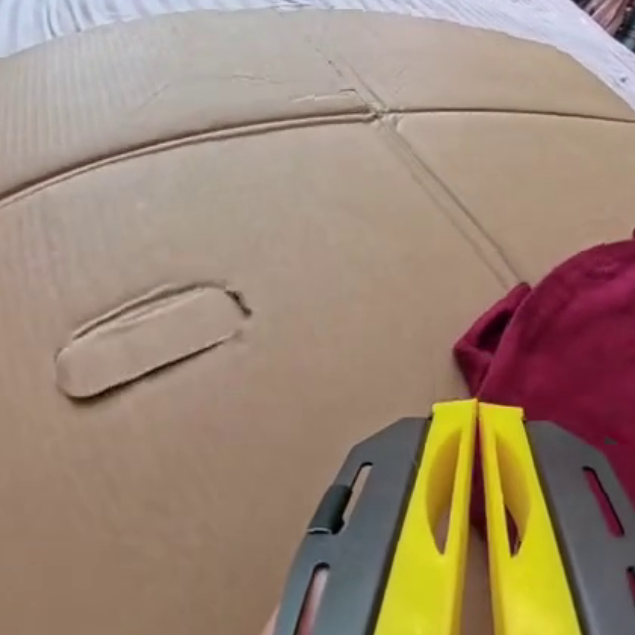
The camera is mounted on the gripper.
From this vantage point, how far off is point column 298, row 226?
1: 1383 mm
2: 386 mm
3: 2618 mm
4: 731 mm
2
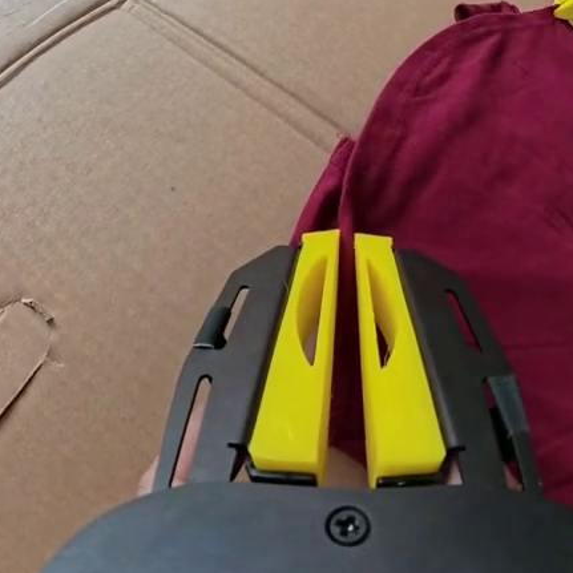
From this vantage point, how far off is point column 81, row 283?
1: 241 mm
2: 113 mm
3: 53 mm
1
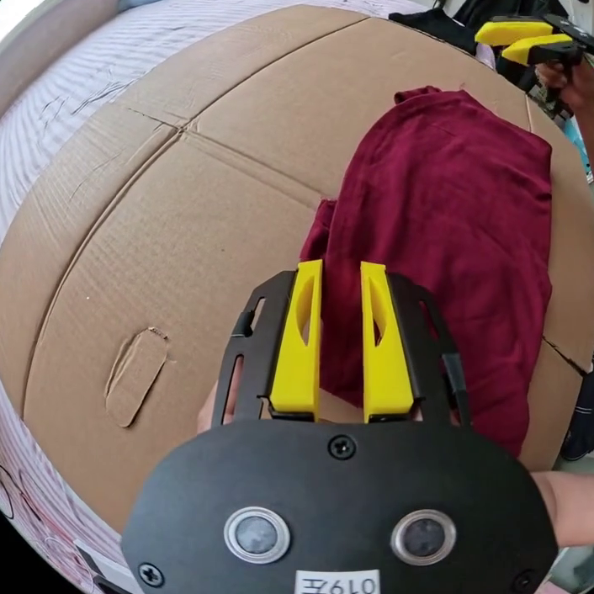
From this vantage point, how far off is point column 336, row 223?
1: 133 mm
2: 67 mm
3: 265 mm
3
